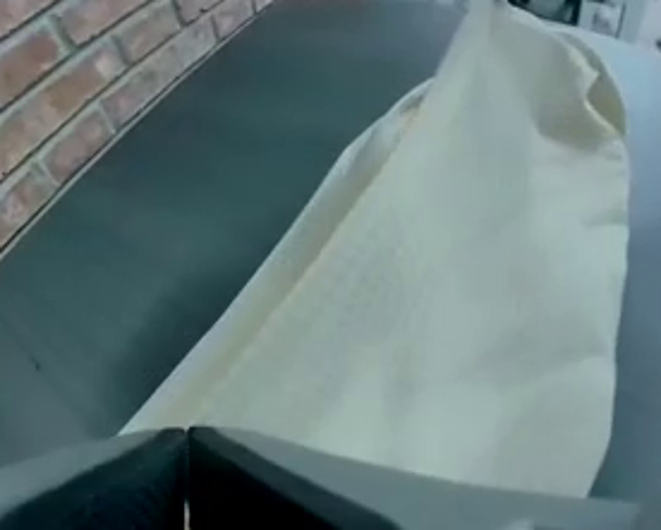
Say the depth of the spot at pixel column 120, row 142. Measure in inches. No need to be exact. It's roughly 15 in from the lens.
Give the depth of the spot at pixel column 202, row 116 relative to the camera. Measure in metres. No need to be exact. It's 0.40 m away.
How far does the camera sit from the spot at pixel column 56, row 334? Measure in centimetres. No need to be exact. Roughly 24 cm from the viewpoint.
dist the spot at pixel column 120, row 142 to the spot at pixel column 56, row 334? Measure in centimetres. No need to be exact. Approximately 27 cm.
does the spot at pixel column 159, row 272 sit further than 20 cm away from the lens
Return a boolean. true
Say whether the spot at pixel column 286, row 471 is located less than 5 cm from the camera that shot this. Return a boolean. false
